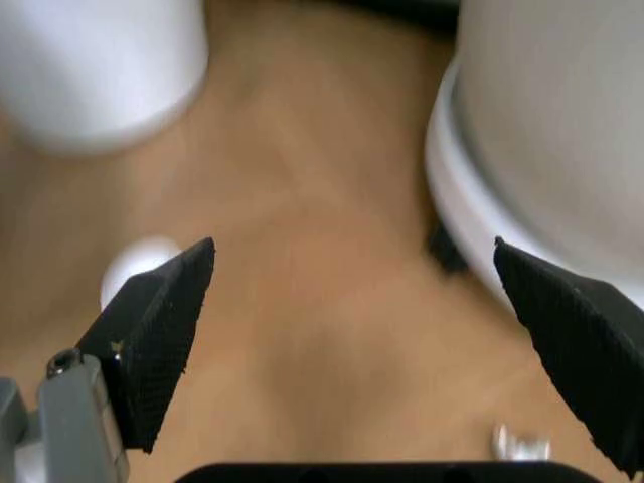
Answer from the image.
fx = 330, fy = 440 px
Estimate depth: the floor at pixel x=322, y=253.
16.7 inches
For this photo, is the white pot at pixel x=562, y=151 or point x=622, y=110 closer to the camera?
Point x=622, y=110
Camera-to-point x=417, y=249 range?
16.9 inches
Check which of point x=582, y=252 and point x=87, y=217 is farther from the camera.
Point x=87, y=217
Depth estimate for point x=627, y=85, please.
7.9 inches
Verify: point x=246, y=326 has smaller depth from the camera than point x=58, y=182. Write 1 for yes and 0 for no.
1
